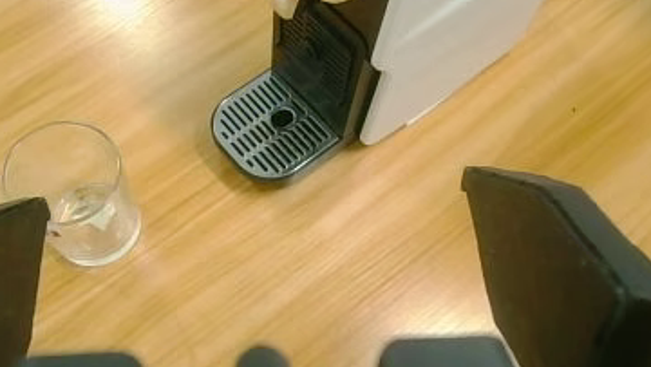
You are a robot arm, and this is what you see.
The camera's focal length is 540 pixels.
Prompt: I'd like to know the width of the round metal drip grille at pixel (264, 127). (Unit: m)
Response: Approximately 0.083 meters.

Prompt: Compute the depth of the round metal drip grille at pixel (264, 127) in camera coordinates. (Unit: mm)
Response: Approximately 406 millimeters.

